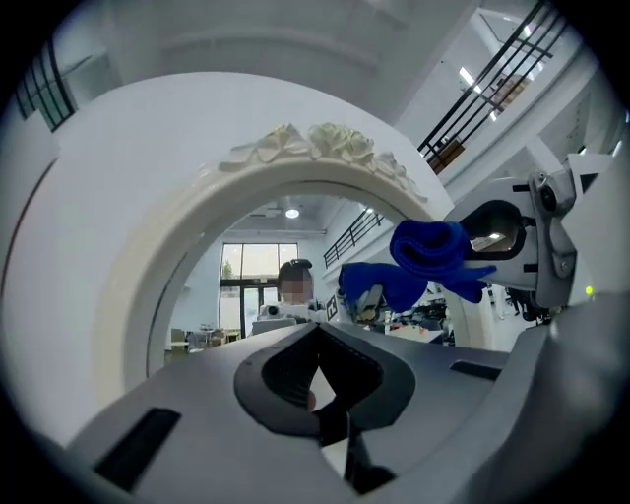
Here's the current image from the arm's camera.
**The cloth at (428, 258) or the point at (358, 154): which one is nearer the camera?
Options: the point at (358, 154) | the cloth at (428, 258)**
the cloth at (428, 258)

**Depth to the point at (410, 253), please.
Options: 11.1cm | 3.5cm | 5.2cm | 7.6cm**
11.1cm

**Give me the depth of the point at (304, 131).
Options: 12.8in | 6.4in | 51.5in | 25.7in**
6.4in

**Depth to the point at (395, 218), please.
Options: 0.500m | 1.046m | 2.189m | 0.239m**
0.239m

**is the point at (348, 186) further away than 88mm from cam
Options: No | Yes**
Yes

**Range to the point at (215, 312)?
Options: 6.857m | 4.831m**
4.831m

